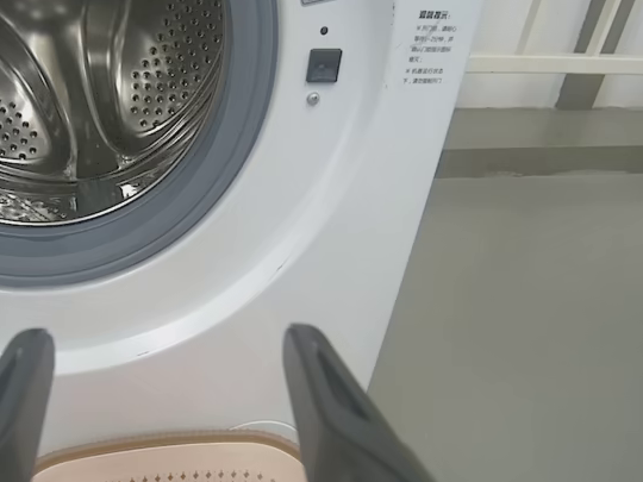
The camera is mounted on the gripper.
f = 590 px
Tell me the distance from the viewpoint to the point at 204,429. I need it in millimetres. Approximately 527 mm.
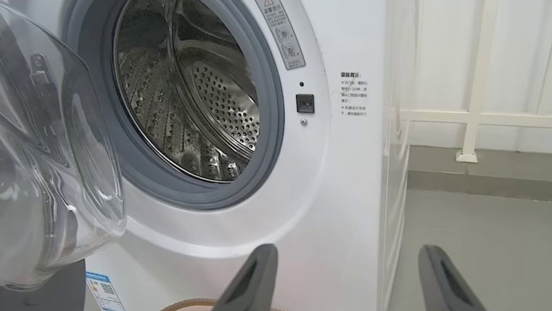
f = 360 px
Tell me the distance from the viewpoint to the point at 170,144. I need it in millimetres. Approximately 711 mm.
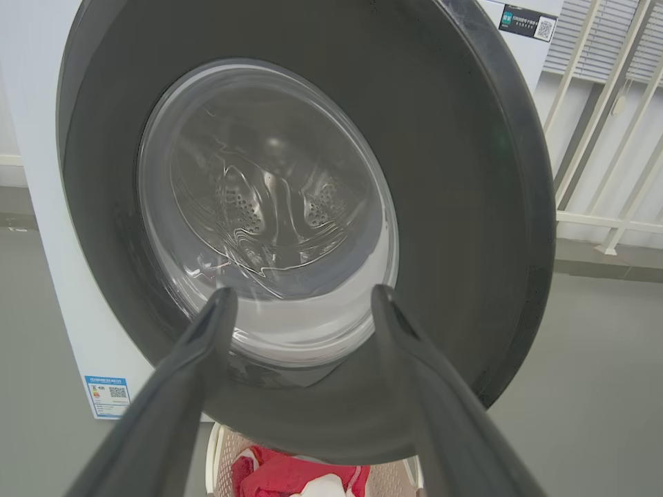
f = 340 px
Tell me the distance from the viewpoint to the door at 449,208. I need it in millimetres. Approximately 218 mm.
